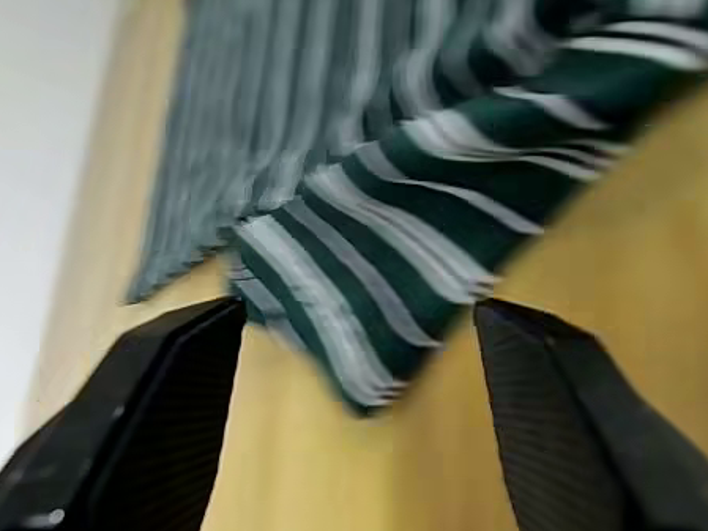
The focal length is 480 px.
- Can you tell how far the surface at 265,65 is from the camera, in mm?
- Close to 297 millimeters.
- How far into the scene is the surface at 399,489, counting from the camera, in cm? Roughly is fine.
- It's 15 centimeters away.
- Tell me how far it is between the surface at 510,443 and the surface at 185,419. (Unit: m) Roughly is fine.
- 0.05 meters or so.
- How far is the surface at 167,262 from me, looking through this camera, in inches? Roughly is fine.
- That's 14 inches.
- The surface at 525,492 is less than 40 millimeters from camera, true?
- Nope
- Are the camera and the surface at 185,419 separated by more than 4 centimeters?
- Yep
